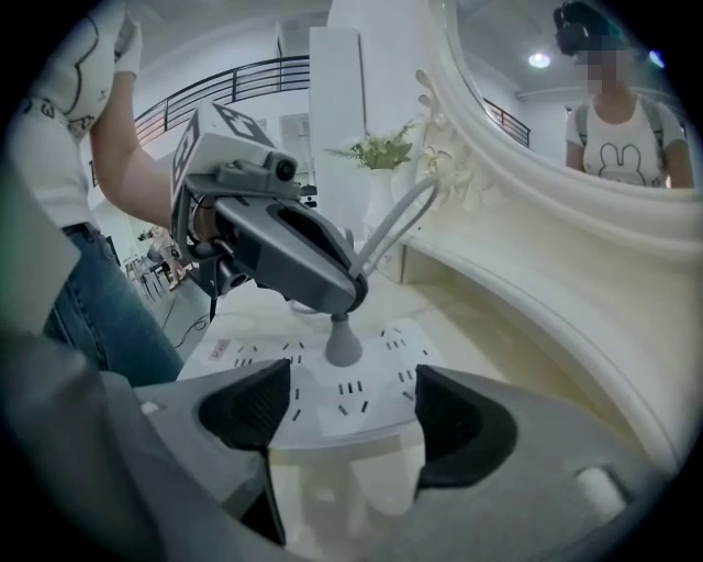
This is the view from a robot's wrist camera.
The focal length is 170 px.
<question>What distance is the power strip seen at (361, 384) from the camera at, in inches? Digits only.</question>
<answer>4.1</answer>
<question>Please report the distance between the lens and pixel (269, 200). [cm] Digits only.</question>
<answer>12.1</answer>
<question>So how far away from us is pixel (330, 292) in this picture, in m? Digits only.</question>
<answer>0.104</answer>
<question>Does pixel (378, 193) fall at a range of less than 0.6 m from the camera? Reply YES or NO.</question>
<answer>YES</answer>
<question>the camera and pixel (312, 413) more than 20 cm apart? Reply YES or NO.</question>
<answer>NO</answer>
